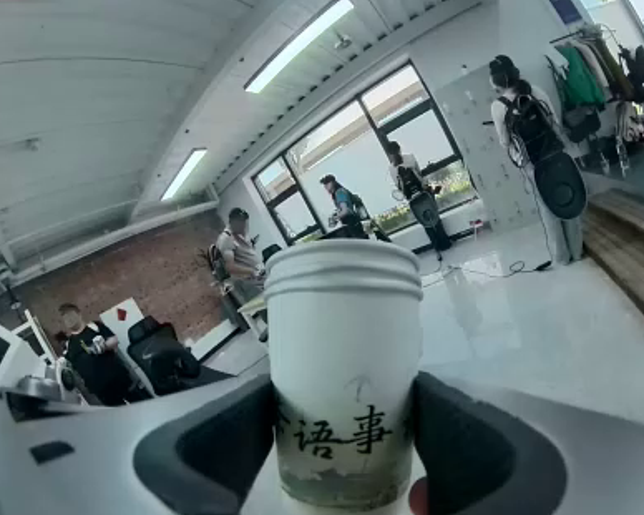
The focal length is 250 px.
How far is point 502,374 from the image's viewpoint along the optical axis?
105.5 cm

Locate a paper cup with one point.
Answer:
[344, 334]

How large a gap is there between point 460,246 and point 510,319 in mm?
1759

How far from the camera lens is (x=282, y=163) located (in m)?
4.339

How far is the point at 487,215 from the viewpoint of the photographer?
8.485 ft

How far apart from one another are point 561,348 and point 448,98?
8.722 feet

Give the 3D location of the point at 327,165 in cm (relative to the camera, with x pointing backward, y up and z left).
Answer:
(-404.4, 154.5, -8.5)

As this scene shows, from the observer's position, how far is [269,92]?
2.839m

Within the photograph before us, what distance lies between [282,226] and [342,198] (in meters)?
1.892

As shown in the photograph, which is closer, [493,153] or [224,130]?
[493,153]

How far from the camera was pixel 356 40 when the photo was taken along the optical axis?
8.158ft

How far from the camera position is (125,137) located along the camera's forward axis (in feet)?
6.901

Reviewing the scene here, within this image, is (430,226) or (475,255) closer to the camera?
(475,255)

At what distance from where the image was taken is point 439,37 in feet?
7.646

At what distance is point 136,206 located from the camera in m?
3.301

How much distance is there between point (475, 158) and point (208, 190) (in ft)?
15.432

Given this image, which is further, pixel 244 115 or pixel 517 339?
pixel 244 115

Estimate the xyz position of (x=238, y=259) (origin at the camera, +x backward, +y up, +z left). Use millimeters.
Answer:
(-2599, -27, 887)
